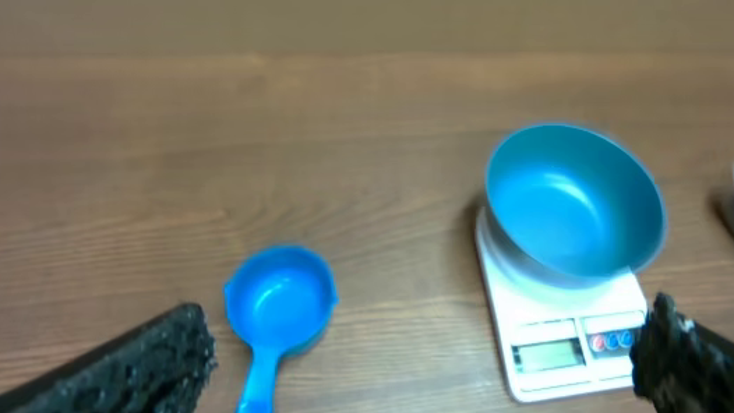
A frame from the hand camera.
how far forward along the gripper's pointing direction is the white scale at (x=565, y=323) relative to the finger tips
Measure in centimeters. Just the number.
24.6
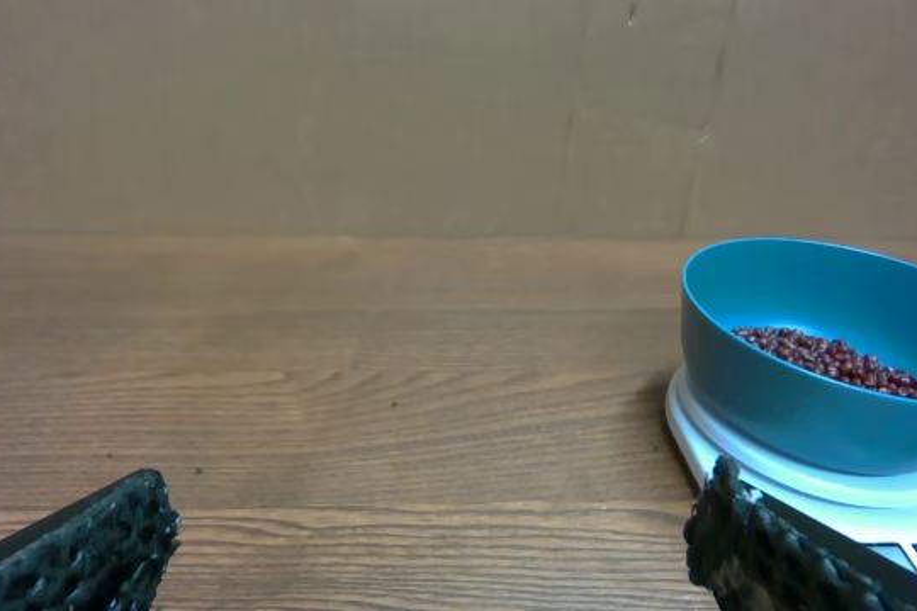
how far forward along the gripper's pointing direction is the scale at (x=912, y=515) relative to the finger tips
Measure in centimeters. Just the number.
12.8
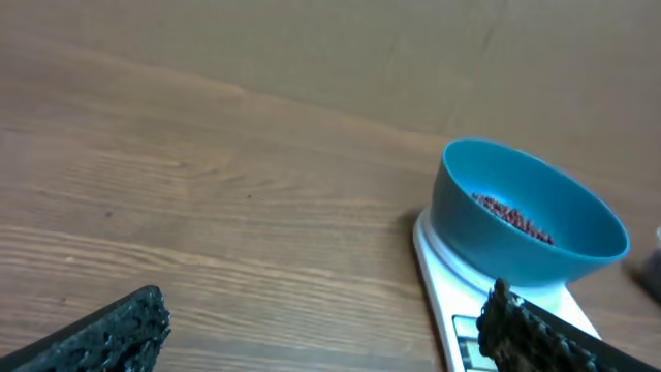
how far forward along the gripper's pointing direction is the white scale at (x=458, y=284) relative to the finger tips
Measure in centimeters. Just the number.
15.8
